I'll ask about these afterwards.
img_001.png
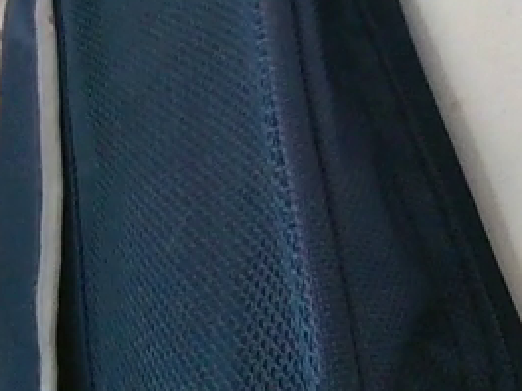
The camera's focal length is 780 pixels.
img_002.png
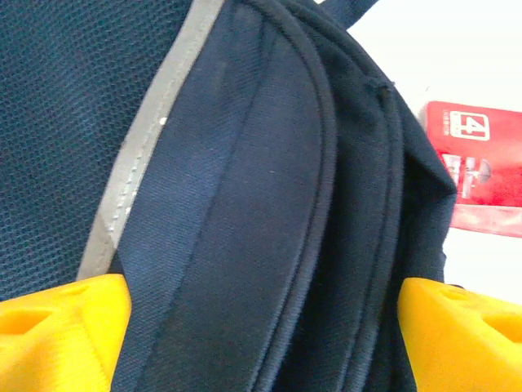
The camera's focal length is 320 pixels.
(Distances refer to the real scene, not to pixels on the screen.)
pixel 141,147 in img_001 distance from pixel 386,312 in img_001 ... 64 millimeters
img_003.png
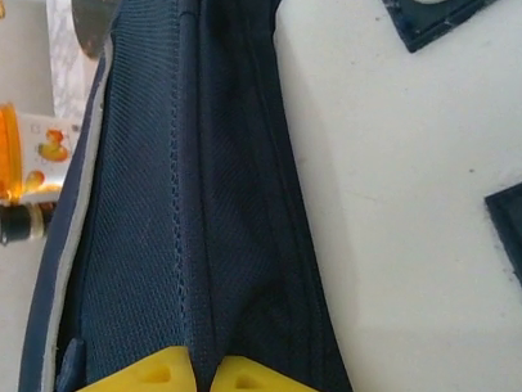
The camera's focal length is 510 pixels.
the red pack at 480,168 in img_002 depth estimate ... 191 millimeters
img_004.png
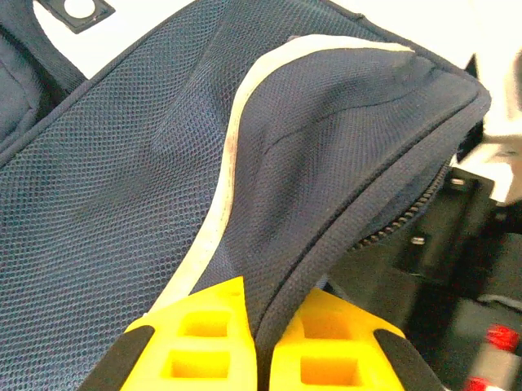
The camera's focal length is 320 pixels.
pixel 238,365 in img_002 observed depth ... 81 millimeters
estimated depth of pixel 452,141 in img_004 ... 69 millimeters
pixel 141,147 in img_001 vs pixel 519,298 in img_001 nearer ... Pixel 519,298 in img_001
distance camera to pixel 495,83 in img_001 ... 103 millimeters
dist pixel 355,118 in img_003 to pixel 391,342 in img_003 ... 41 millimeters
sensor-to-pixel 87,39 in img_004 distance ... 171 millimeters
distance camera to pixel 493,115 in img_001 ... 103 millimeters
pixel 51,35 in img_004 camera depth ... 167 millimeters
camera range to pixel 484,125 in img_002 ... 194 millimeters
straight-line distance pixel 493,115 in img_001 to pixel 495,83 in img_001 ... 4 millimeters
